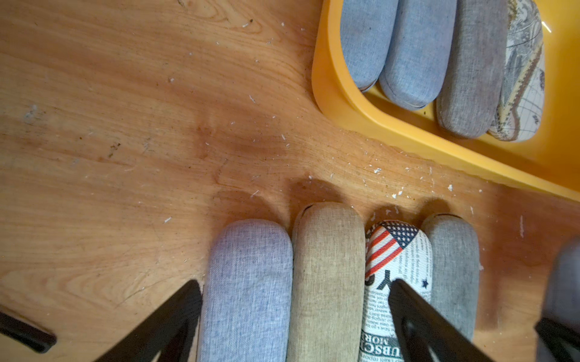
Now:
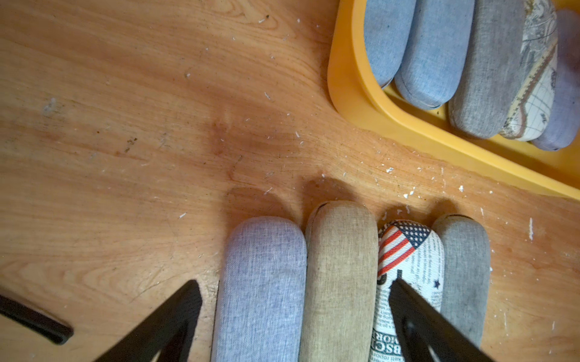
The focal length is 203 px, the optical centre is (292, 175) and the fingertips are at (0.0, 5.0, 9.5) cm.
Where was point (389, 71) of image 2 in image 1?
[372, 72]
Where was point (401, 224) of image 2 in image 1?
[389, 224]
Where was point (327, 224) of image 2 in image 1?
[312, 226]
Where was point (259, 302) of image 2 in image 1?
[243, 305]
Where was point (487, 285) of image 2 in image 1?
[476, 284]
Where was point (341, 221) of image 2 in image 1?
[326, 223]
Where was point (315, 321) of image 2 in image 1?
[301, 324]
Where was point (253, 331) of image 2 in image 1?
[238, 335]
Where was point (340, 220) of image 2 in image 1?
[325, 221]
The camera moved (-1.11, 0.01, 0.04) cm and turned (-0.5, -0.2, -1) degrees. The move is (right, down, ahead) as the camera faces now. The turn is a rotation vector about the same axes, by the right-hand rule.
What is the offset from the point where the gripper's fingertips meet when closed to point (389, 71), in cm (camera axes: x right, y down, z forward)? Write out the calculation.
Same point in image 1: (372, 72)
Lens distortion: small
Corrected for the turn = (372, 72) rotated by (0.5, 0.2, 1) degrees = (375, 71)
Shift in x = 375 - 389 = -14 px
Pixels from centre = 375 - 292 = 83 px
Depth = (focal length * move right - pixels from centre * move ahead) / shift = (203 * (-1.11) - 83 * 0.04) / (-14) = (-225.33 - 3.32) / (-14) = -228.65 / (-14) = 16.3 cm
Right of the camera ≈ 7.8 cm
Down from the camera ≈ -7.9 cm
From the fingertips = (right, down, depth) - fingertips = (7.8, -7.9, 16.3) - (0.0, 5.0, 9.5) = (7.8, -12.9, 6.8) cm
Would the fingertips close on that exact spot? no
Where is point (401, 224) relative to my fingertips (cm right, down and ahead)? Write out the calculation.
Same point in image 1: (389, 224)
Lens distortion: small
Corrected for the turn = (389, 224) rotated by (0.5, 0.2, 1) degrees = (389, 224)
Shift in x = 389 - 401 = -12 px
Pixels from centre = 389 - 292 = 97 px
Depth = (focal length * move right - pixels from centre * move ahead) / shift = (203 * (-1.11) - 97 * 0.04) / (-12) = (-225.33 - 3.88) / (-12) = -229.21 / (-12) = 19.1 cm
Right of the camera ≈ 10.3 cm
Down from the camera ≈ 4.3 cm
From the fingertips = (right, down, depth) - fingertips = (10.3, 4.3, 19.1) - (0.0, 5.0, 9.5) = (10.3, -0.7, 9.6) cm
Would the fingertips close on that exact spot? no
